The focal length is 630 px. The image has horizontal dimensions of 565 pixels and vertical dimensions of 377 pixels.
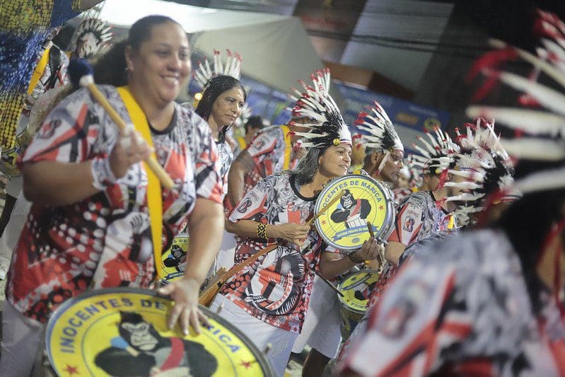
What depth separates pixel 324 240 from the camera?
393cm

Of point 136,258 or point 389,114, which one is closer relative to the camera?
point 136,258

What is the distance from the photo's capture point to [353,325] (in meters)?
4.71

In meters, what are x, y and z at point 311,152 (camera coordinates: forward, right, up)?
(4.27, 0.20, 0.25)

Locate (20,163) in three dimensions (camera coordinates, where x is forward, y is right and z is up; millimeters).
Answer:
(2135, -891, 87)

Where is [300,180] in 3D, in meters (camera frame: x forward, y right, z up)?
(4.06, 0.11, 0.05)

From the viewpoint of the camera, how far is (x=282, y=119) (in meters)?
16.3

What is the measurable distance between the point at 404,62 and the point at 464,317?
21.2 m

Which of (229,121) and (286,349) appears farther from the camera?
(229,121)

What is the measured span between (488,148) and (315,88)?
4.51 feet

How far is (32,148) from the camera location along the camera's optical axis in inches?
80.4

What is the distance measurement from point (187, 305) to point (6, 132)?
2.39m

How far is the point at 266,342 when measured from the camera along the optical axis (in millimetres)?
3773

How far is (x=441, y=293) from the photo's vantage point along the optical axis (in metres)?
1.31

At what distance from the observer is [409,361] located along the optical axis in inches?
50.6

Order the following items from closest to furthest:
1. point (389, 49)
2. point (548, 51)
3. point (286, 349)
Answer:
1. point (548, 51)
2. point (286, 349)
3. point (389, 49)

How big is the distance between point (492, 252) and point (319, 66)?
12953mm

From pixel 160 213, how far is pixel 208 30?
328 inches

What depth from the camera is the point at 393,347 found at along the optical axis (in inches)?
50.2

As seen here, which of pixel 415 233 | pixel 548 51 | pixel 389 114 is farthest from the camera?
pixel 389 114

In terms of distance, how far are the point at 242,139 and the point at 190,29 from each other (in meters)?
6.82

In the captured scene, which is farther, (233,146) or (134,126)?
(233,146)

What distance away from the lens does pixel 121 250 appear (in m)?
2.21
